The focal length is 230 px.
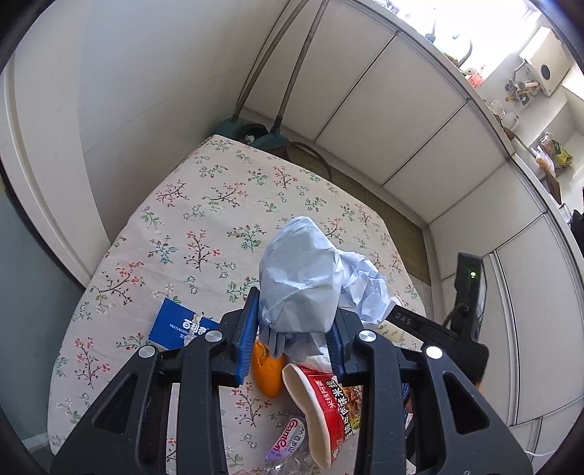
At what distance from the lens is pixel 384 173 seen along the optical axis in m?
0.99

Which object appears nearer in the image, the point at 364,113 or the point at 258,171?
the point at 258,171

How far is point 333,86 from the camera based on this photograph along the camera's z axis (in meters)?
0.73

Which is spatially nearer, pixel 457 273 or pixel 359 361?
pixel 359 361

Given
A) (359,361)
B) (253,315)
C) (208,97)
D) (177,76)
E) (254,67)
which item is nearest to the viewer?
(359,361)

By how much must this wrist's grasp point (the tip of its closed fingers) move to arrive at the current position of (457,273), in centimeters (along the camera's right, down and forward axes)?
(15.6, -0.2, 3.7)

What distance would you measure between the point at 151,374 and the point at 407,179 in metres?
1.16

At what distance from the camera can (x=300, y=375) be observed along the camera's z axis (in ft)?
0.69

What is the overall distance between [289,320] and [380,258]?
414 millimetres

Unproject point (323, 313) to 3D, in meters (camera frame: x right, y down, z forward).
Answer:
(0.013, 0.031, 0.090)

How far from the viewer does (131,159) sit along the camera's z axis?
1.211 ft

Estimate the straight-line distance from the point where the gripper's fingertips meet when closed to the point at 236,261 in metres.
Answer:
0.19

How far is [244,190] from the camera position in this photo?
14.69 inches

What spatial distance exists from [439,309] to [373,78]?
3.428 ft

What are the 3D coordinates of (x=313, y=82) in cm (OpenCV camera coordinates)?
(8.6, -61.7, 73.0)

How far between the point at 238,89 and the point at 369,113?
533 mm

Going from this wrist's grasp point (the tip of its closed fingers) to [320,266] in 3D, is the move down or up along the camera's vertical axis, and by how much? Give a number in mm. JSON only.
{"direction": "up", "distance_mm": 22}

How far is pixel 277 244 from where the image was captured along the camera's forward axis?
4.44 inches

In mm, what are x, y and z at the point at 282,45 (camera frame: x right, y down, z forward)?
(-37, -737, 626)

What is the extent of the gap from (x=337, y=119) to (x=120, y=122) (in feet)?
2.66

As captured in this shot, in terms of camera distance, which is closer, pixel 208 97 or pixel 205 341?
pixel 205 341

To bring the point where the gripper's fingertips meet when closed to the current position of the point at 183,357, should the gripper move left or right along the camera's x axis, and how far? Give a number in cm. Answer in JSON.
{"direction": "left", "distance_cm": 3.7}

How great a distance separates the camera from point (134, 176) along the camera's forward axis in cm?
40.8

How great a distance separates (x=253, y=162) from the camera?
1.366 feet

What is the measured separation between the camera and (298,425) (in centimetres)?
18.9

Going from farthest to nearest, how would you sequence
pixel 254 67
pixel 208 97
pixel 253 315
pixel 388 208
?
pixel 388 208 → pixel 254 67 → pixel 208 97 → pixel 253 315

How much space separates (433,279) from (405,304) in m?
0.74
